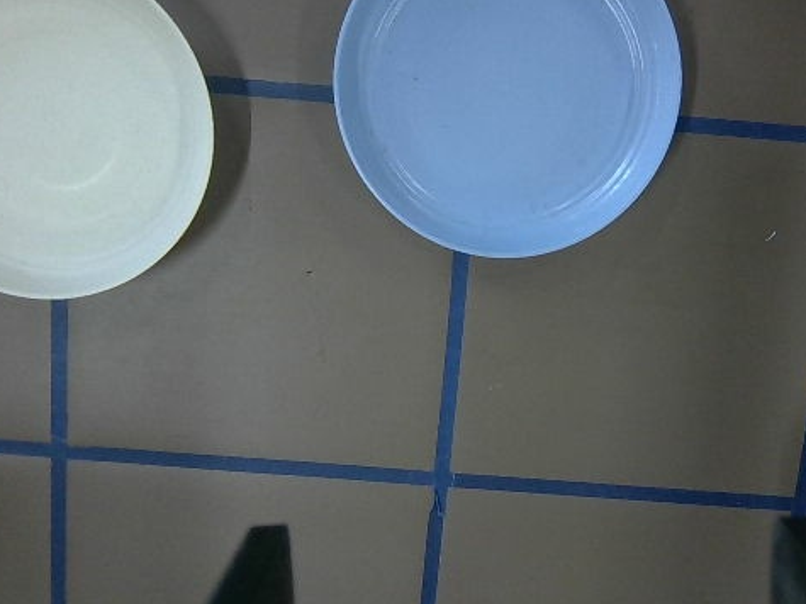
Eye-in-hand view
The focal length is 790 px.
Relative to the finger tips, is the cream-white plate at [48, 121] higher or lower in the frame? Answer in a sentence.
In the frame, the cream-white plate at [48, 121] appears higher than the finger tips.
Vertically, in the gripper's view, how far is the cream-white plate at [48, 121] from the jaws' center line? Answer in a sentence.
In the eye-in-hand camera, the up/down gap between the gripper's aim and the cream-white plate at [48, 121] is 10.2 centimetres up.
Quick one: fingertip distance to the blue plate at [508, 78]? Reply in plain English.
Straight-line range from the fingertips to the blue plate at [508, 78]: 35.5 centimetres.
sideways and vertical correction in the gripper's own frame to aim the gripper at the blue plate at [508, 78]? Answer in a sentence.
The in-plane displacement from the gripper axis to the blue plate at [508, 78] amounts to 1.1 centimetres right and 12.8 centimetres up.
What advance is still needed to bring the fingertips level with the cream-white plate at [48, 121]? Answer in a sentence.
Along the tool axis, the cream-white plate at [48, 121] sits beyond the tool tip by 32.5 centimetres.
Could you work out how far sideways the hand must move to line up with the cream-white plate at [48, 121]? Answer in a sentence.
The sideways correction needed to align the end effector with the cream-white plate at [48, 121] is 26.5 centimetres left.
